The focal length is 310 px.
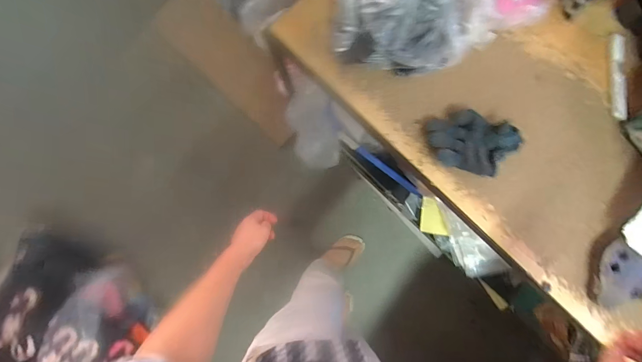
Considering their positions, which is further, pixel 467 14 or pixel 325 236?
pixel 325 236

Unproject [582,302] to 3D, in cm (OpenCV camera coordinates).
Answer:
(42.7, 19.8, 50.2)

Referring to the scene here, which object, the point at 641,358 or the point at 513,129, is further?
the point at 513,129

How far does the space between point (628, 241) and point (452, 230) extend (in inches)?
18.85

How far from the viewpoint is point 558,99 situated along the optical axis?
54.7 centimetres

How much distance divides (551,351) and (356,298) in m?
0.65

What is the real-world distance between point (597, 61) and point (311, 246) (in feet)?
3.08

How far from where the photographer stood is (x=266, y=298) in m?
1.08

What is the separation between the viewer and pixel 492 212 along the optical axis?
51.9 centimetres

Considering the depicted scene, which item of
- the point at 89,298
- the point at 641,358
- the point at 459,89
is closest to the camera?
the point at 641,358

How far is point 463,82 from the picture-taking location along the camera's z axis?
1.791ft

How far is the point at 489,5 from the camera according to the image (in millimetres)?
494

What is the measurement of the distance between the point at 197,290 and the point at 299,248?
2.651 ft

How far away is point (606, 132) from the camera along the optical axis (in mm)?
535

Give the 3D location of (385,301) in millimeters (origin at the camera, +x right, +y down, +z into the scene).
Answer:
(264, 495, 1263)

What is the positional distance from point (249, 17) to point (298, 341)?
3.855ft

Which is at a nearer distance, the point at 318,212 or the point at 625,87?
the point at 625,87

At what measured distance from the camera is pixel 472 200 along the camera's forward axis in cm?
52.0

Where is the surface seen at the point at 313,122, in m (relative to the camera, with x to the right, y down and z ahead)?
(-0.021, -0.164, 0.864)

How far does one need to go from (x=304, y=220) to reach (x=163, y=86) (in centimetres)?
106.8

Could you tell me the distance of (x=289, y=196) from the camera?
1149 millimetres

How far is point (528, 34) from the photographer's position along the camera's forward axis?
0.56 meters

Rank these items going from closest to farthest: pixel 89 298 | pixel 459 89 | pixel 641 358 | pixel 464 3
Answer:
pixel 641 358 → pixel 464 3 → pixel 459 89 → pixel 89 298
